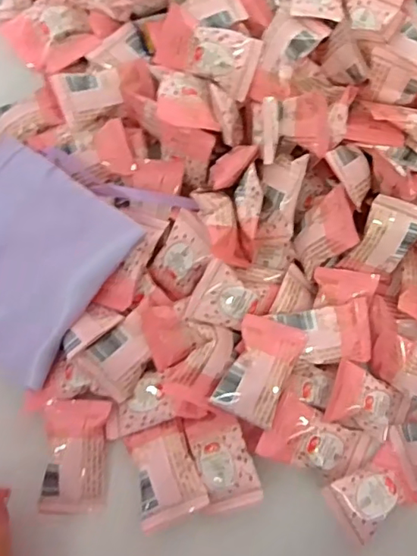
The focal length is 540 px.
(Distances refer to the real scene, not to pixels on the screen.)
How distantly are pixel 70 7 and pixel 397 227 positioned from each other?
0.307 meters

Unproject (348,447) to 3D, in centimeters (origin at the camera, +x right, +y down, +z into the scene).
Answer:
(9.3, 11.0, 34.4)

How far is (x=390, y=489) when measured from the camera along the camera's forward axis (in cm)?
31.6

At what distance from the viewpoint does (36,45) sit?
1.451 feet

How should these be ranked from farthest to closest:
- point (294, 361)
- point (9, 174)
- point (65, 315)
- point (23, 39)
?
point (23, 39) → point (9, 174) → point (65, 315) → point (294, 361)

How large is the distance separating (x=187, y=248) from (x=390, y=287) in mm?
140

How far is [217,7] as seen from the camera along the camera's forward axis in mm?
372

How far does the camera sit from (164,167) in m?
0.381

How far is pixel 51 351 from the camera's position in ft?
1.192

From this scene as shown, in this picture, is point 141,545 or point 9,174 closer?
point 141,545

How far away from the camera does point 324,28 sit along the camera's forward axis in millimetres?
344

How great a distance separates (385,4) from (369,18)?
0.014 metres

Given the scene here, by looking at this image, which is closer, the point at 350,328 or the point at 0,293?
the point at 350,328

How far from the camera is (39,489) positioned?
364 millimetres

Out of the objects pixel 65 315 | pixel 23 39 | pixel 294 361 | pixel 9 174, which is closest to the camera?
pixel 294 361

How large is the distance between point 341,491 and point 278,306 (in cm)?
11.8

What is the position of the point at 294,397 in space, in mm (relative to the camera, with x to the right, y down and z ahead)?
(56, 76, 340)

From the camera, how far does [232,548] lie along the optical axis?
340 millimetres

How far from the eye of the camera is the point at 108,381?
1.176 feet

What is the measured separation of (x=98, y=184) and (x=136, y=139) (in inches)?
1.74

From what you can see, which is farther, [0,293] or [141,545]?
[0,293]

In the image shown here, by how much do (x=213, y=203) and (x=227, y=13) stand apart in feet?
0.452

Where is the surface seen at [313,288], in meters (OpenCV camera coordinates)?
(0.073, 0.007, 0.359)
